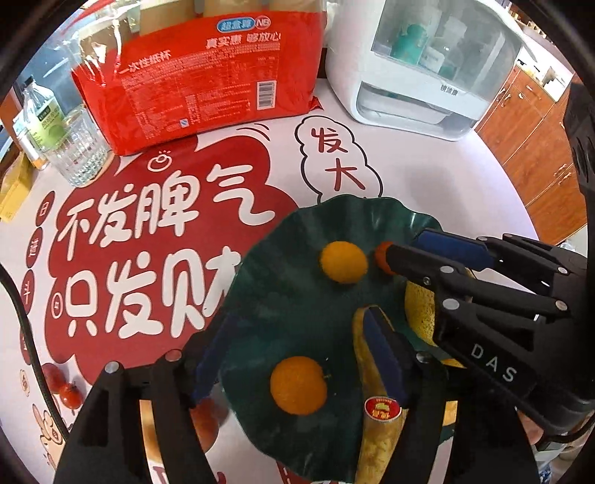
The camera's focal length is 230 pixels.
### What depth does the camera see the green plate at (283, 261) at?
0.170 m.

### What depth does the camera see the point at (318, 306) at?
0.169 m.

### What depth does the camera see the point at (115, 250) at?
0.176 m.

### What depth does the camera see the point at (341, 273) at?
0.164 m.

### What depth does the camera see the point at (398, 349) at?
0.082 m.

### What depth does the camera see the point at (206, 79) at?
0.172 m.

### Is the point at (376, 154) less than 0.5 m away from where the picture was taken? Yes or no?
Yes.

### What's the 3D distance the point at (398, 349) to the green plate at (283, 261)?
0.108 m.

